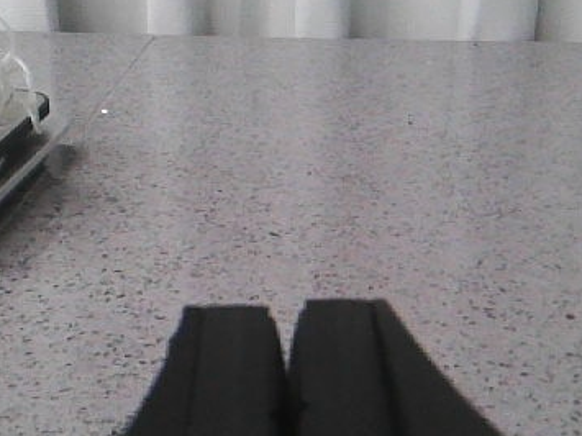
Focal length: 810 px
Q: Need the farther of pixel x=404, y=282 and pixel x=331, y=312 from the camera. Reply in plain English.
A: The farther one is pixel x=404, y=282.
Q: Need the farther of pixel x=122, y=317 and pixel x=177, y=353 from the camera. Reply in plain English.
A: The farther one is pixel x=122, y=317.
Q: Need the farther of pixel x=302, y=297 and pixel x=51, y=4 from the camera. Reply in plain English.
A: The farther one is pixel x=51, y=4.
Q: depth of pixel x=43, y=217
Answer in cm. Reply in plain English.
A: Estimated at 37.8 cm.
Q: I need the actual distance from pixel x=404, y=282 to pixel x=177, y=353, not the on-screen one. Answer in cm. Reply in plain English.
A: Roughly 24.6 cm in a straight line.
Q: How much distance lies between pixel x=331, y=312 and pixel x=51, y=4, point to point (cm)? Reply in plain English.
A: About 65.4 cm apart.
